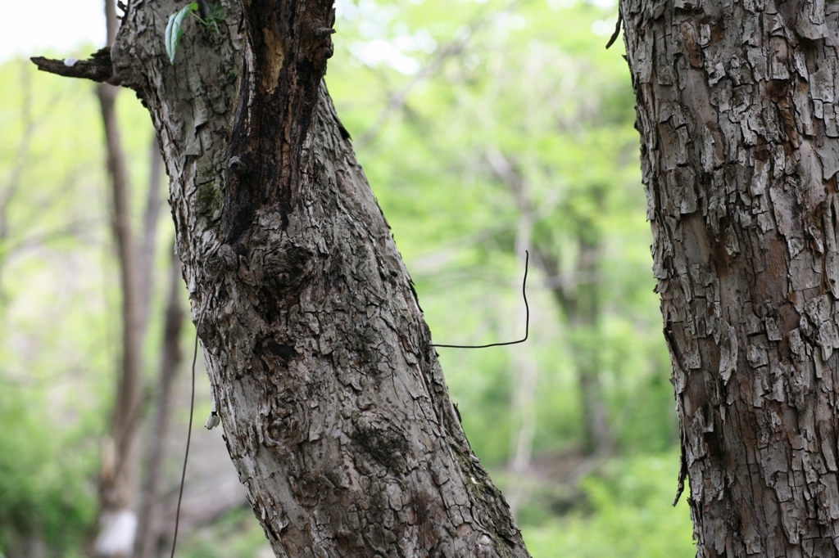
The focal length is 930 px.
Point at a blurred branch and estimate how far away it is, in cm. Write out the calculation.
Location: (80, 67)
Endpoints: (29, 59), (112, 69)
Size in pixels = sqrt((112 - 29)^2 + (69 - 59)^2) = 84 px
Actual size: about 10.0 cm
Distance = focal length * actual size / size in pixels = 930 * 10.0 / 84 = 110.7 cm
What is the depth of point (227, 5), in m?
1.01
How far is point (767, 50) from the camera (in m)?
0.96
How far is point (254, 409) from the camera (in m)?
0.94
